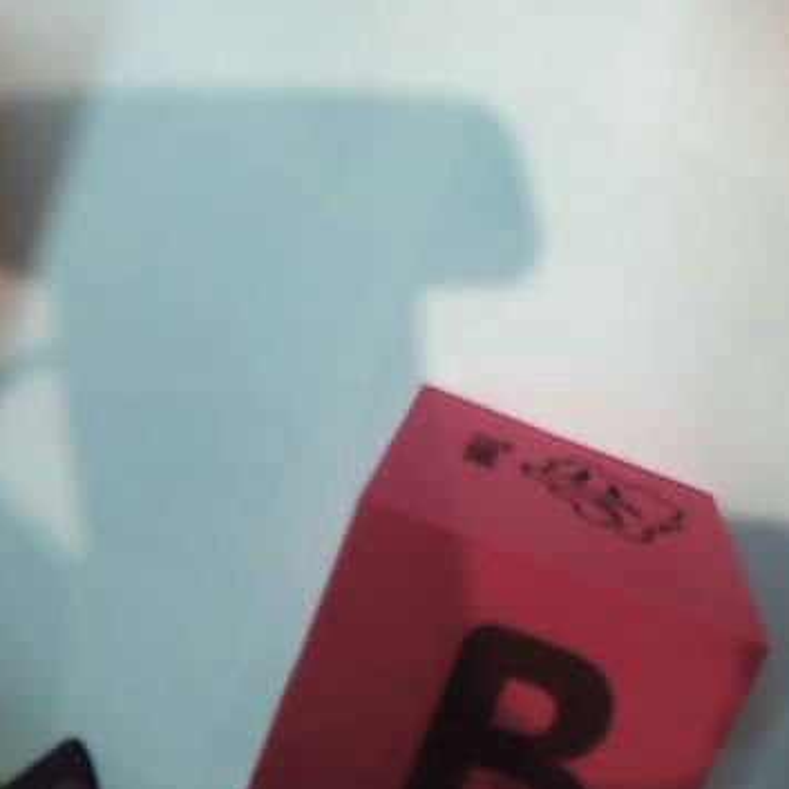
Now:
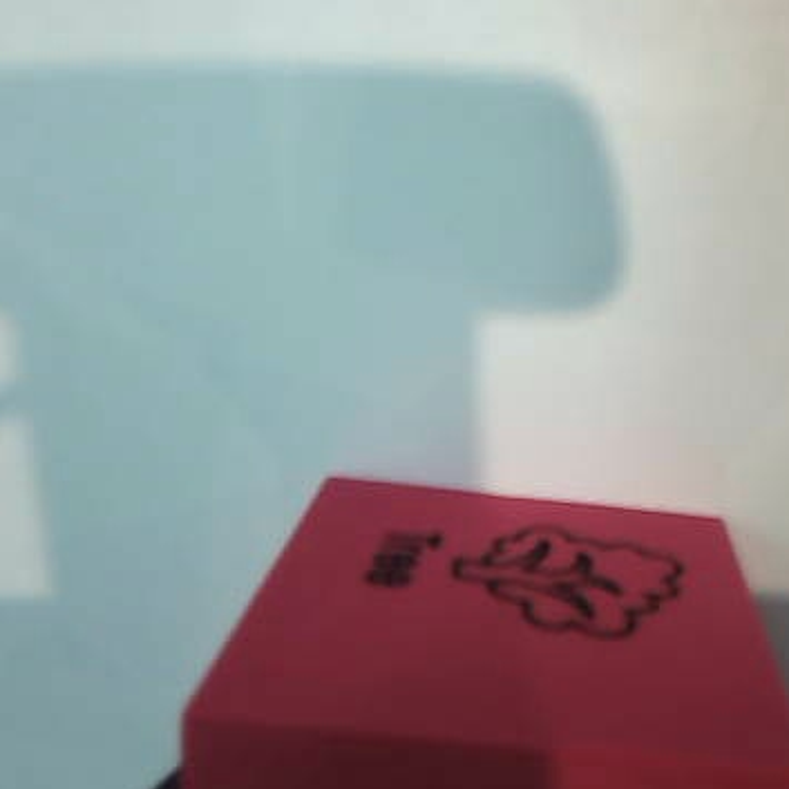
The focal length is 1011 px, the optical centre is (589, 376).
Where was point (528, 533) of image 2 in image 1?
[573, 462]
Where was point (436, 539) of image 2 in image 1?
[509, 447]
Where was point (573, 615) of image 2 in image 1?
[609, 520]
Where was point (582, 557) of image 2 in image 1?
[612, 488]
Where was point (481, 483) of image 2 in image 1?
[531, 424]
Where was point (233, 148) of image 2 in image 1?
[407, 121]
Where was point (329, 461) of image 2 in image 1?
[416, 381]
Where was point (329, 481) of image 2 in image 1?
[414, 396]
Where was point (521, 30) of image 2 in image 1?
[649, 82]
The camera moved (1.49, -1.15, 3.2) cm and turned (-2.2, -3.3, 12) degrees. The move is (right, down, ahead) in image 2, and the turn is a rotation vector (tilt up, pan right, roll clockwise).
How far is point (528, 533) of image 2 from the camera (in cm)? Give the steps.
In image 1: (573, 462)
Lens distortion: small
Without the rotation = (573, 462) rotated by (2.2, 3.3, -12) degrees = (645, 419)
Shift in x = 645 − 528 = 117 px
Pixels from centre = 645 − 589 = 56 px
Depth = (focal length × move right − pixels from centre × move ahead) ÷ shift = (1011 × 1.49 − 56 × 3.2) ÷ 117 = (1506.39 − 179.2) ÷ 117 = 1327.19 ÷ 117 = 11.3 cm
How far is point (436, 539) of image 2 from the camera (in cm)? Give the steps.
In image 1: (509, 447)
Lens distortion: small
Without the rotation = (509, 447) rotated by (2.2, 3.3, -12) degrees = (579, 417)
Shift in x = 579 − 436 = 143 px
Pixels from centre = 579 − 589 = -10 px
Depth = (focal length × move right − pixels from centre × move ahead) ÷ shift = (1011 × 1.49 − (-10) × 3.2) ÷ 143 = (1506.39 − (-32)) ÷ 143 = 1538.39 ÷ 143 = 10.8 cm
